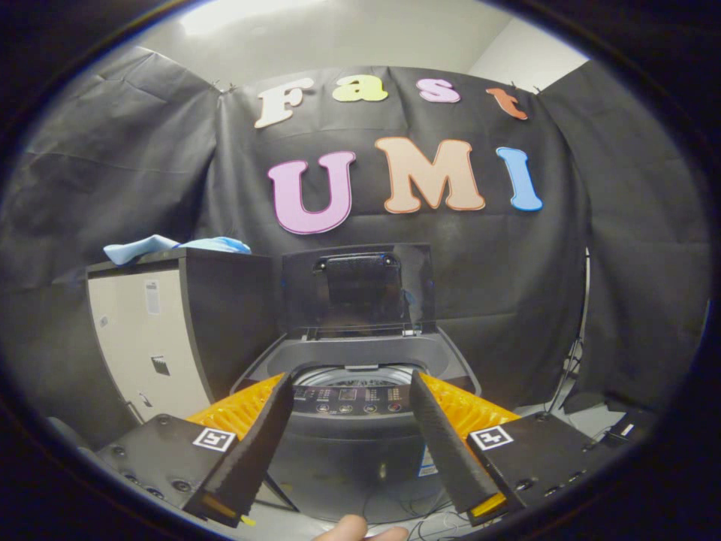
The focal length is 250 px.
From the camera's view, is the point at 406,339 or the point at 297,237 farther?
the point at 297,237

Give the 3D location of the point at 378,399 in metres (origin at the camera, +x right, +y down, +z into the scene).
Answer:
(0.027, 0.219, 0.319)

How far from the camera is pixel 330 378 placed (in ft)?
1.920

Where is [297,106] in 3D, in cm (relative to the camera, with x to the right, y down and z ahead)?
(-28.6, -86.9, 85.7)

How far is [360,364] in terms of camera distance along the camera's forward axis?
59.3 centimetres

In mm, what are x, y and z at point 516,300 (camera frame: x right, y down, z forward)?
(597, 127, 803)

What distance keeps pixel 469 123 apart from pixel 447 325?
981mm

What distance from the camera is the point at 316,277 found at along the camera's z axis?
627 mm

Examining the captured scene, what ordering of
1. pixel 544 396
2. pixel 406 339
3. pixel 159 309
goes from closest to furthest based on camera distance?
pixel 159 309 < pixel 406 339 < pixel 544 396

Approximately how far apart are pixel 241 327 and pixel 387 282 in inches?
14.33

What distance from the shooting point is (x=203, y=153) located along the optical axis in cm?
82.5

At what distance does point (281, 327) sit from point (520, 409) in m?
1.160

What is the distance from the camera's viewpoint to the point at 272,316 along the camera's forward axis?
2.050 ft

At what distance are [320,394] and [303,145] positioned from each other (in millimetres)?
962

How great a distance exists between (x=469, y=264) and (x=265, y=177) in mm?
860

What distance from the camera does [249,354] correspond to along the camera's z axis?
1.534 feet

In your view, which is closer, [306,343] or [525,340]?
[306,343]

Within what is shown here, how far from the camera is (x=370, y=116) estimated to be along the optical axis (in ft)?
2.727

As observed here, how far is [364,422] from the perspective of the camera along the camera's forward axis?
0.273m

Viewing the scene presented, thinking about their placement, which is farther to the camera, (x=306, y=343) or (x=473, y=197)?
(x=473, y=197)

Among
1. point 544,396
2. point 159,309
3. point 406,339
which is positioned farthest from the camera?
point 544,396

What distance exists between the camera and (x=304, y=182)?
0.847 meters

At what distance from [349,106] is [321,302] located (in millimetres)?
939
